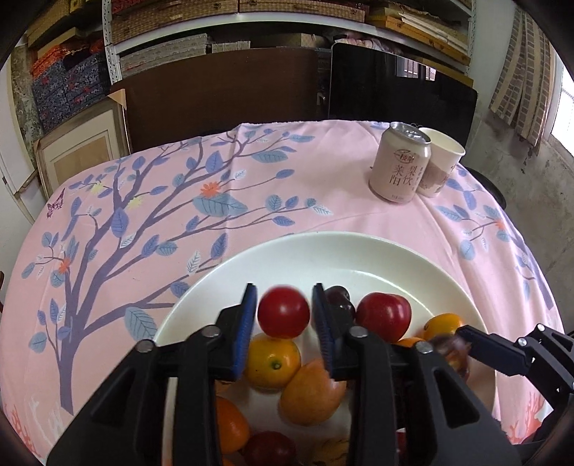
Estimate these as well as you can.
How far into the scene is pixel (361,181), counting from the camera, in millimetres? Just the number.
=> 280
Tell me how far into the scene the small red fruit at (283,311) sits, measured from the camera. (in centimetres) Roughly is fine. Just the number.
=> 10
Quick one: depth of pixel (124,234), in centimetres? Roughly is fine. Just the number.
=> 21
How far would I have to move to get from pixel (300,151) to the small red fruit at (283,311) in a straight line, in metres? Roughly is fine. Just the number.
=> 0.27
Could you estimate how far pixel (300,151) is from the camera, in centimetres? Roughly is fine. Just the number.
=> 31
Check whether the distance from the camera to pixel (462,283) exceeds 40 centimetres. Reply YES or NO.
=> NO
